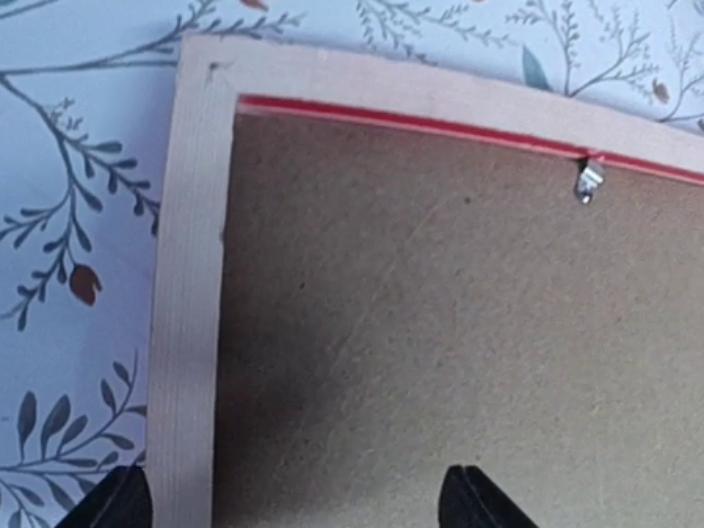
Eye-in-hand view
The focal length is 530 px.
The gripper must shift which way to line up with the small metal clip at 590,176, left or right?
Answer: right
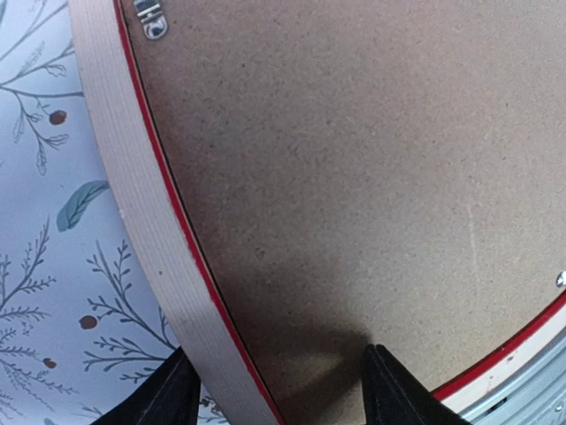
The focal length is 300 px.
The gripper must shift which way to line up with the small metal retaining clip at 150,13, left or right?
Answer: left
